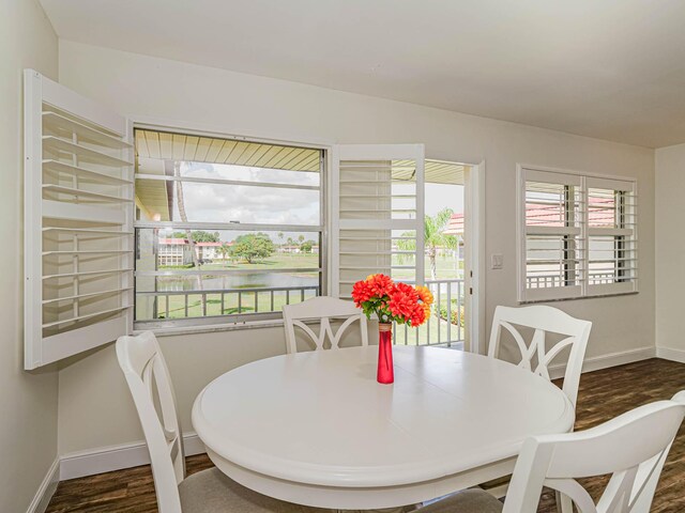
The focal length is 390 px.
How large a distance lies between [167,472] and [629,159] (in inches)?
212

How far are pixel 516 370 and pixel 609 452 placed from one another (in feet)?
3.47

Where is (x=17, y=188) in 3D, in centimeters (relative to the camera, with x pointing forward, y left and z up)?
(169, 141, 29)

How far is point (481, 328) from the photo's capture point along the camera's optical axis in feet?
11.5

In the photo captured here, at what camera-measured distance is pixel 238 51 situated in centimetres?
237

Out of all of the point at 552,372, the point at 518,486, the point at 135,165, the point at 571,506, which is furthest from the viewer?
the point at 552,372

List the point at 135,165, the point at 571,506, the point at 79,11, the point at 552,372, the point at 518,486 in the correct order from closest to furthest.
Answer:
the point at 518,486 < the point at 571,506 < the point at 79,11 < the point at 135,165 < the point at 552,372

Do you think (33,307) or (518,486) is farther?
(33,307)

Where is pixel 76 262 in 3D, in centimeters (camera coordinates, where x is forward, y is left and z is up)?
(203, 138, -3)

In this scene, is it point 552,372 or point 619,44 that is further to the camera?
point 552,372

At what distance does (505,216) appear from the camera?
3695 mm

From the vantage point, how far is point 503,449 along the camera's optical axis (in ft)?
3.29

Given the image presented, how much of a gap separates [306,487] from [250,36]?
223 centimetres

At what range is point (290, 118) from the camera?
9.20ft

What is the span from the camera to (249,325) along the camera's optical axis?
2.71 metres

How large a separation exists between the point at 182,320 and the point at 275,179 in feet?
3.85

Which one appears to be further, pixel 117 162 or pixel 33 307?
pixel 117 162

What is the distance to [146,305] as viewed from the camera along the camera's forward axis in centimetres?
250

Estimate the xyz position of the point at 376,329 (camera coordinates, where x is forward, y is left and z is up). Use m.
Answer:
(3.07, -0.27, -0.58)

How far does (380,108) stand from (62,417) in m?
2.97

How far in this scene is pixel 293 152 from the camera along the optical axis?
9.54ft

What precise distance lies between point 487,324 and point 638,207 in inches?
105

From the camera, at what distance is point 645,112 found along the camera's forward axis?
3420 mm
